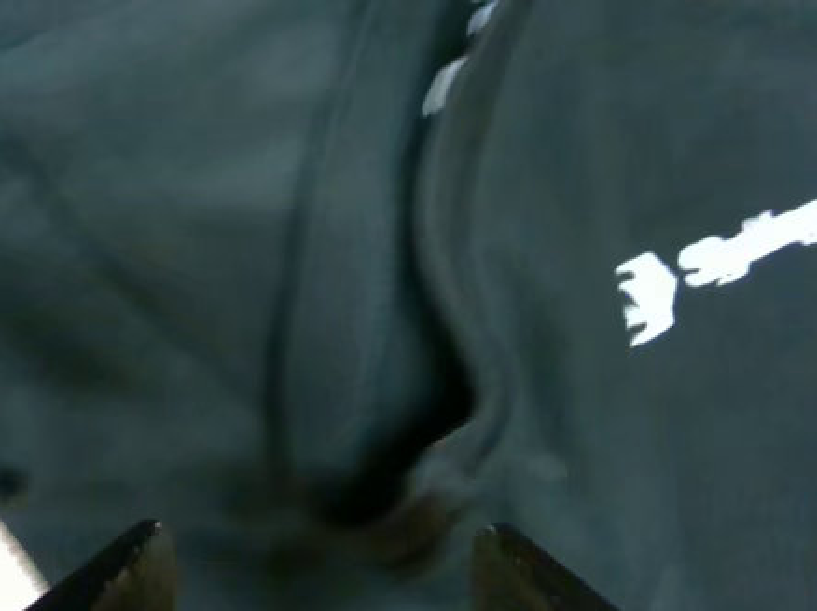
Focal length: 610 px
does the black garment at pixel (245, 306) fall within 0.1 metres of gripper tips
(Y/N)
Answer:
Y
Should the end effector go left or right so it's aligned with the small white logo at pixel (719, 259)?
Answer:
right
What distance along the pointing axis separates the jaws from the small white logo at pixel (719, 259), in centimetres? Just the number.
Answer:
8.6
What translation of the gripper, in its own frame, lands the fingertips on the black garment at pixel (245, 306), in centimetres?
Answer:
1.7 to the left; 2.1 up; 5.2 forward
